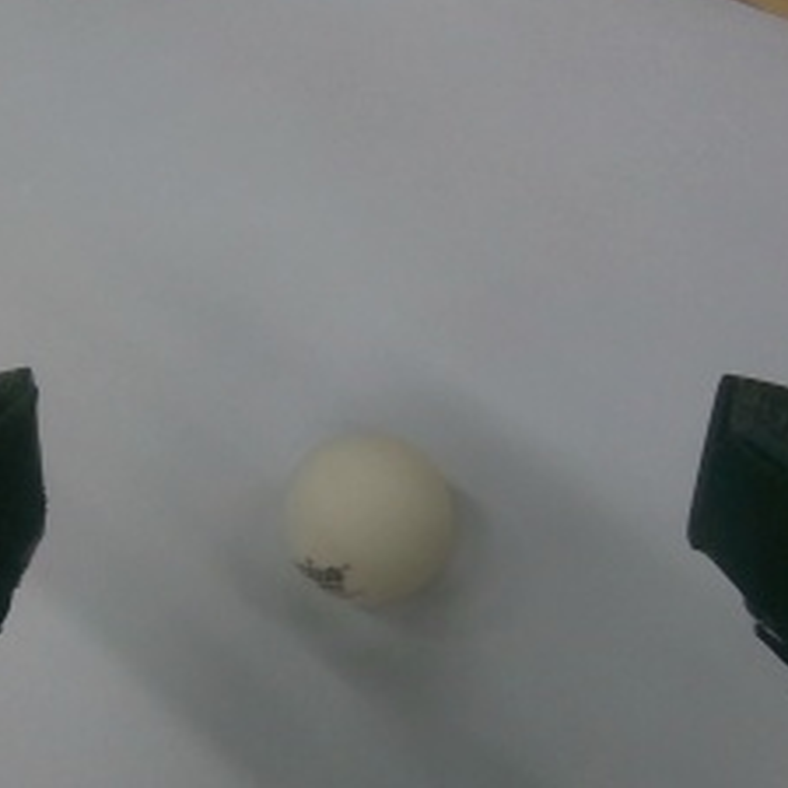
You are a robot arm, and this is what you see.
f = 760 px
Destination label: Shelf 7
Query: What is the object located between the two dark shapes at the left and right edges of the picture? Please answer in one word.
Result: Ball
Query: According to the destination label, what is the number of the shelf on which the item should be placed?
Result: Shelf 7
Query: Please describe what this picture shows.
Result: The picture shows an off-white ball with a dark printed mark resting on a pale grey surface, with dark gripper fingers visible at the left and right edges.
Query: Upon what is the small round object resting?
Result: A plain, pale grey surface
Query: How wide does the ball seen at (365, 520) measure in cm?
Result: 3.9 centimeters
